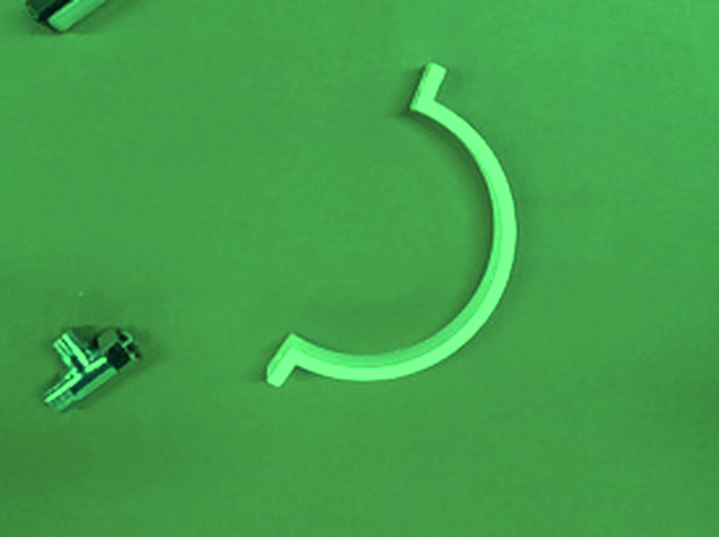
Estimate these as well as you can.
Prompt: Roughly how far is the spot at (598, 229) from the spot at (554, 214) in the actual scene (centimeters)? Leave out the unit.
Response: 2.7

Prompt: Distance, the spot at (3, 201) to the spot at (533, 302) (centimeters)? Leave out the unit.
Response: 30.5

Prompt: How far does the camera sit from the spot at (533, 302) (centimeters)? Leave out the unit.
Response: 58.6

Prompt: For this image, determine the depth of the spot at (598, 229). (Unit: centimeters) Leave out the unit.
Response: 58.3

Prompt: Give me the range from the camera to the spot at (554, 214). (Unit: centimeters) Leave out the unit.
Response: 57.9

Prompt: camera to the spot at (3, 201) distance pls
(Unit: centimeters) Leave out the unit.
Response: 55.1

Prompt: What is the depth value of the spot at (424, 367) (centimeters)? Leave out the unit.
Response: 56.8

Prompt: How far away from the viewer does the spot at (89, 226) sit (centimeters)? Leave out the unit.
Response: 55.8

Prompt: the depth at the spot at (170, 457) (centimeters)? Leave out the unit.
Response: 58.3

